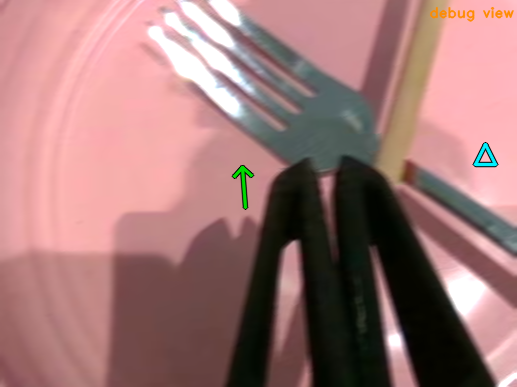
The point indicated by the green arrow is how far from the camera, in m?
0.190 meters
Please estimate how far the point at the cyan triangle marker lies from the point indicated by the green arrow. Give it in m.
0.065 meters
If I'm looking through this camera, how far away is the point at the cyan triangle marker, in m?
0.187 meters
